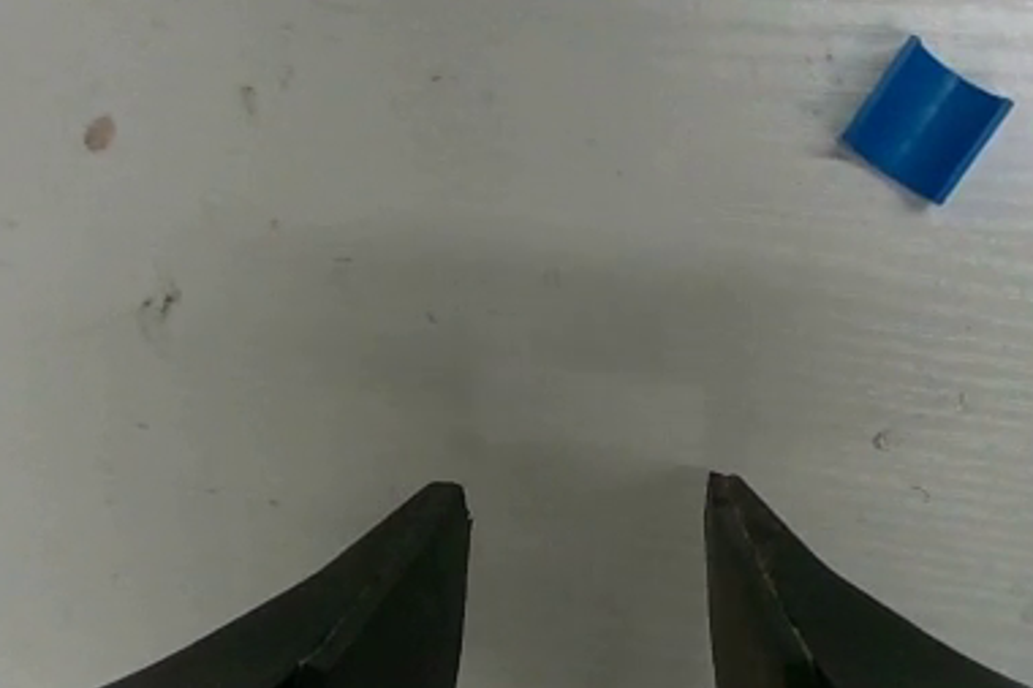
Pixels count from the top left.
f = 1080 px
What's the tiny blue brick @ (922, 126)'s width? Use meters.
0.016 m

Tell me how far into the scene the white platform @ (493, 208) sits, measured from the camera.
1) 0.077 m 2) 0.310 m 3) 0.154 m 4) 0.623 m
3

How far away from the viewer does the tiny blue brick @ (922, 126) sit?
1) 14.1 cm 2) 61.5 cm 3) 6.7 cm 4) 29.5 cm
1

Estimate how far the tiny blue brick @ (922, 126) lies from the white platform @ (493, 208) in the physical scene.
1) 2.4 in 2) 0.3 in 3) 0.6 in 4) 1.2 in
1

